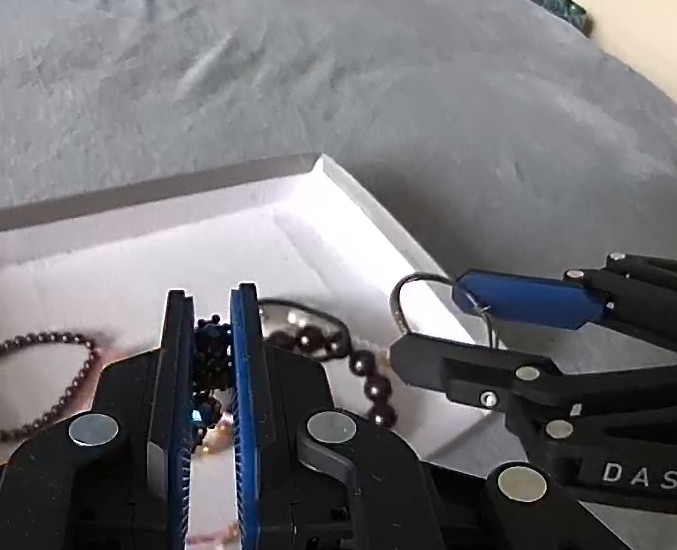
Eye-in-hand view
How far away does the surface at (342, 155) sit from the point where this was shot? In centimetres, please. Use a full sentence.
In camera coordinates, the surface at (342, 155) has a depth of 45.5 centimetres.

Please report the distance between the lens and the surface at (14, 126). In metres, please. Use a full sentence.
The distance from the camera to the surface at (14, 126) is 0.361 metres.

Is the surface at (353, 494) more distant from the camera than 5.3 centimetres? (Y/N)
Y

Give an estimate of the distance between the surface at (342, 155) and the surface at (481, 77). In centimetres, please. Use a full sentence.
A straight line from the surface at (342, 155) to the surface at (481, 77) would be 27.6 centimetres long.

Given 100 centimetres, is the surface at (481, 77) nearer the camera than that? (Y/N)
Y

